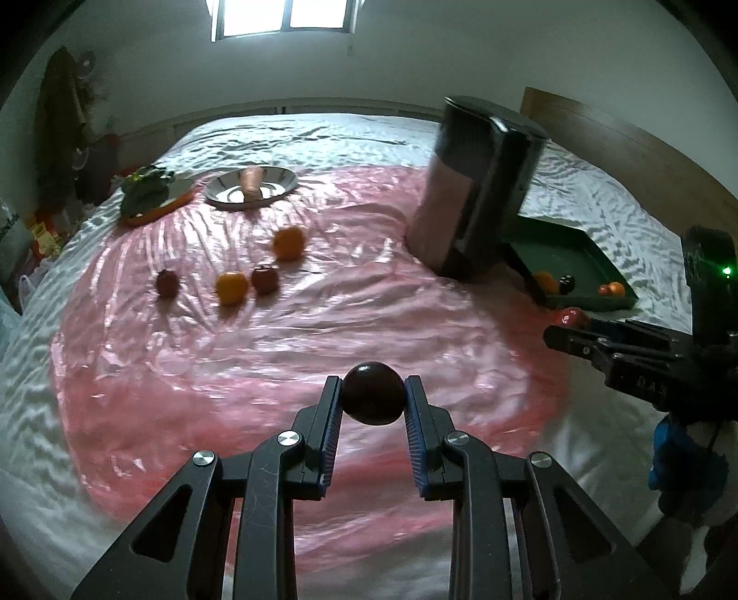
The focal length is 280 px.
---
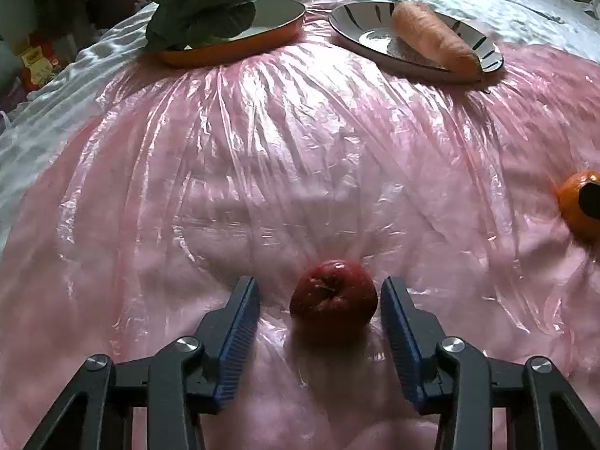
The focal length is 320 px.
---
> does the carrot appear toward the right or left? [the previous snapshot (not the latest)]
Left
